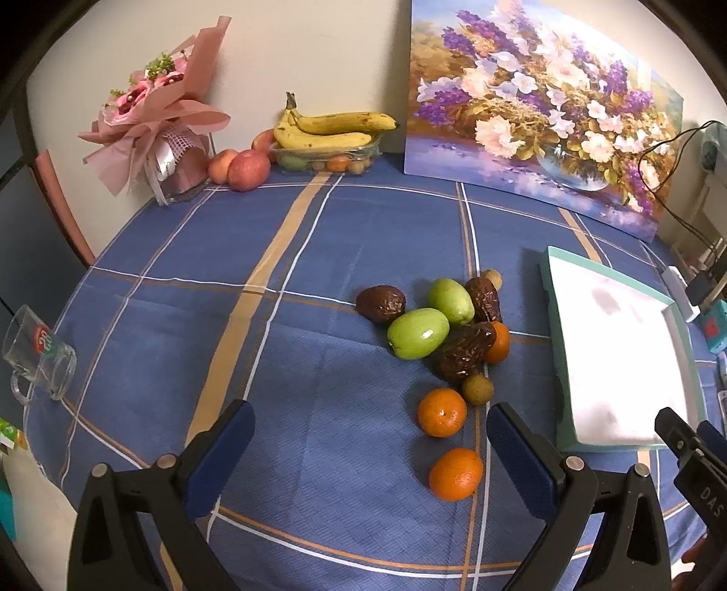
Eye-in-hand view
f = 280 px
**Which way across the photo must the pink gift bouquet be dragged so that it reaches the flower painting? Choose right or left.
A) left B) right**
B)

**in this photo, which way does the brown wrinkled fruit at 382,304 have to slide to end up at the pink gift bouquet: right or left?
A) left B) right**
A)

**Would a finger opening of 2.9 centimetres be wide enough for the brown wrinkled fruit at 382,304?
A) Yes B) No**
B)

